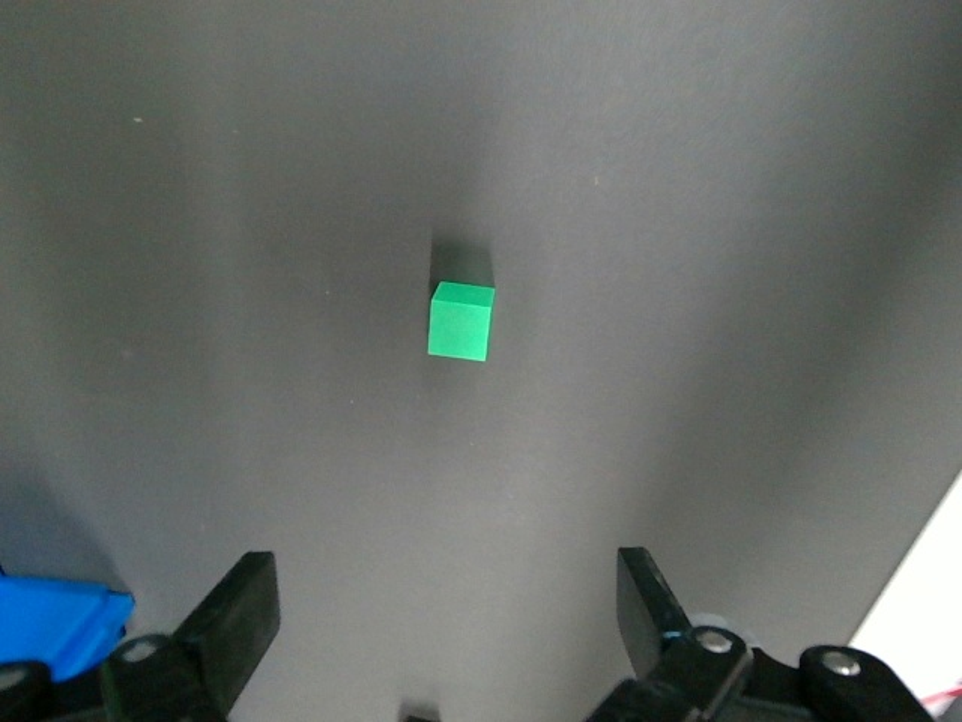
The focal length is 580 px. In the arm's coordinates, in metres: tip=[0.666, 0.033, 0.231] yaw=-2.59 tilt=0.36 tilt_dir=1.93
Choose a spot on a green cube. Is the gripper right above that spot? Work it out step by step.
Green cube: at (459, 330)
Where the gripper would land: (492, 323)
Gap right in the picture: about -0.019 m
Gap up in the picture: about -0.002 m
Picture right, in the arm's axes = (cos(yaw), sin(yaw)) = (cos(-2.59), sin(-2.59)) = (-0.852, -0.524)
Picture up, in the arm's axes = (-sin(yaw), cos(yaw)) = (0.524, -0.852)
Move = gap right * picture right + gap up * picture up = -0.019 * (-0.852, -0.524) + (-0.002) * (0.524, -0.852) = (0.015, 0.012) m
New position = tip + move = (0.666, 0.033) + (0.015, 0.012) = (0.681, 0.045) m
Length of the move = sqrt(0.015^2 + 0.012^2) = 0.019 m
Lined up (within 0.02 m)? 0.019 < 0.02, so yes
